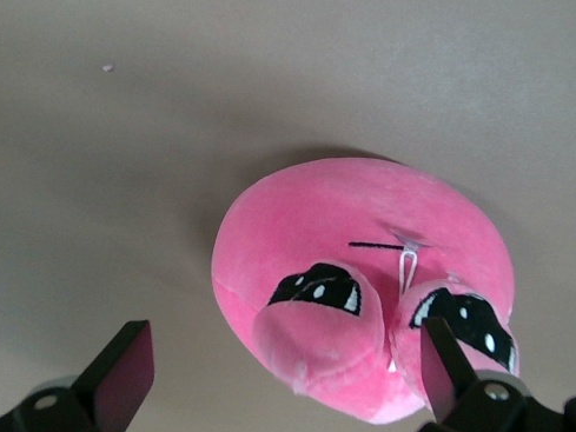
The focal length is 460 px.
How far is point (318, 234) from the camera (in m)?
0.228
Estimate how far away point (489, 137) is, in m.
0.334
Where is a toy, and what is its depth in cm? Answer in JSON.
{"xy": [339, 251], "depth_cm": 22.0}
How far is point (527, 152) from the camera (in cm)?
33.4
